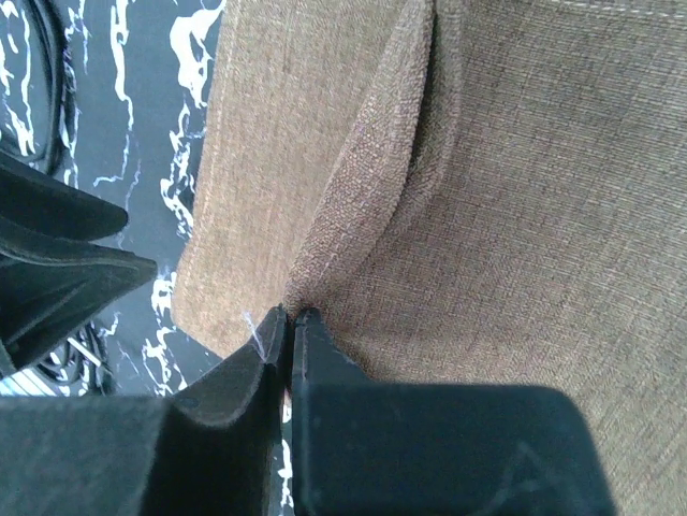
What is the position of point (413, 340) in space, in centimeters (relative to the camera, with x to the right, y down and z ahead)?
(2.8, 3.3, 18.6)

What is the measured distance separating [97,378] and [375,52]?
34.8 centimetres

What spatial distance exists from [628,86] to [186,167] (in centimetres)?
19.5

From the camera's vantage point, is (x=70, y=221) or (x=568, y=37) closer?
(x=568, y=37)

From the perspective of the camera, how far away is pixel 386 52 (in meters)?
0.16

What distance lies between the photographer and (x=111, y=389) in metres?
0.37

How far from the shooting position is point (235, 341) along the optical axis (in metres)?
0.25

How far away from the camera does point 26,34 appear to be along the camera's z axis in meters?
0.28

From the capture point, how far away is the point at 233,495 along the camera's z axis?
5.7cm

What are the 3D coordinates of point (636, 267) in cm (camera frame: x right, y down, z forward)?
(8.8, 0.3, 14.5)

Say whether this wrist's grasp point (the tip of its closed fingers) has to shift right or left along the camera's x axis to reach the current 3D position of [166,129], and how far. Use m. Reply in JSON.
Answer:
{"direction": "left", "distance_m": 0.076}

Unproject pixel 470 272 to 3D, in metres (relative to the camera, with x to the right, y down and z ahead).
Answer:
(0.045, 0.005, 0.169)

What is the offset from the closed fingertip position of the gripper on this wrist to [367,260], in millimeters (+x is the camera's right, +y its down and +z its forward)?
(26, -18, 28)

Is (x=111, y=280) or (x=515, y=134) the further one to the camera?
(x=111, y=280)

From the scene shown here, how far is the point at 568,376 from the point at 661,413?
28 millimetres

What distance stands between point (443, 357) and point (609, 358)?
5.5cm

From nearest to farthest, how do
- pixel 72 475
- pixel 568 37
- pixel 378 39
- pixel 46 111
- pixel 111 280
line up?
pixel 72 475, pixel 568 37, pixel 378 39, pixel 111 280, pixel 46 111

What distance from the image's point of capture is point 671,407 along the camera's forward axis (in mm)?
152

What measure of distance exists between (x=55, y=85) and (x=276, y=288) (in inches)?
7.36

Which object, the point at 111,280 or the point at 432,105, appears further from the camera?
the point at 111,280

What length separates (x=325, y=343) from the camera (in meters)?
0.11

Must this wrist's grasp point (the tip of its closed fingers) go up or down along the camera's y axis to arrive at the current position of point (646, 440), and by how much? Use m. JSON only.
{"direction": "down", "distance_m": 0.041}

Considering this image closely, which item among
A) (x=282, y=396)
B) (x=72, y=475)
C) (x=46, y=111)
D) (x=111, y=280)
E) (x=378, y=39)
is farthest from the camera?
(x=46, y=111)

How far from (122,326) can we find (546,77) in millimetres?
308

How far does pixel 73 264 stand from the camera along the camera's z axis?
187mm

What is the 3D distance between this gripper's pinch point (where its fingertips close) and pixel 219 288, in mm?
109

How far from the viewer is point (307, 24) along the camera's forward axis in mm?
181
